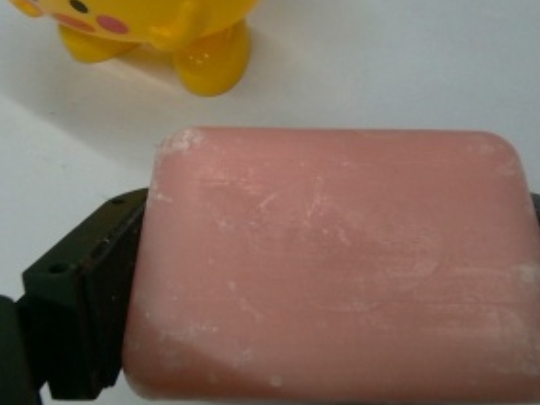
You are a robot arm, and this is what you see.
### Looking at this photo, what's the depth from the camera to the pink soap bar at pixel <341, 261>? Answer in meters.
Approx. 0.072 m.

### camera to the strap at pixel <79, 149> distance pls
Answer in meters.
Not in view.

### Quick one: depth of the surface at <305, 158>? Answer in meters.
Approx. 0.081 m.

